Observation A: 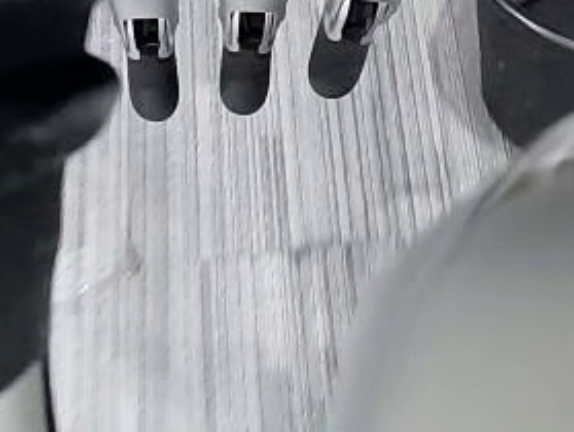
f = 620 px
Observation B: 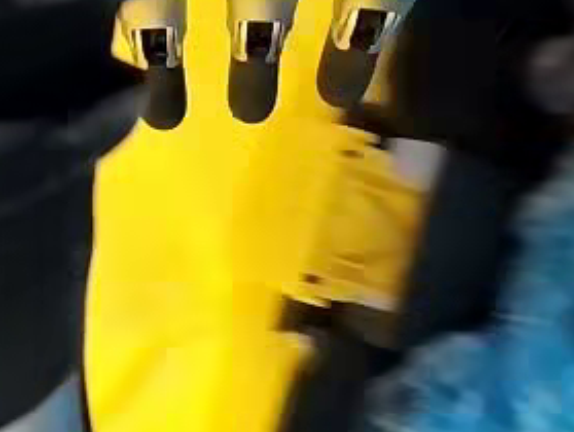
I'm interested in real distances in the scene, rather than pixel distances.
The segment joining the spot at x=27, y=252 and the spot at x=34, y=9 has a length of 0.9 inches.
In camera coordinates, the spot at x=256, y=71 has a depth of 6.7 inches.
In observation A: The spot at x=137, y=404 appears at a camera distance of 24.2 inches.
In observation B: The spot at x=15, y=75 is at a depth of 1.9 inches.
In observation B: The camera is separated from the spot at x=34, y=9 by 1.9 inches.
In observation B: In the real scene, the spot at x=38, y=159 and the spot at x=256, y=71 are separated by 4.8 inches, point to point.
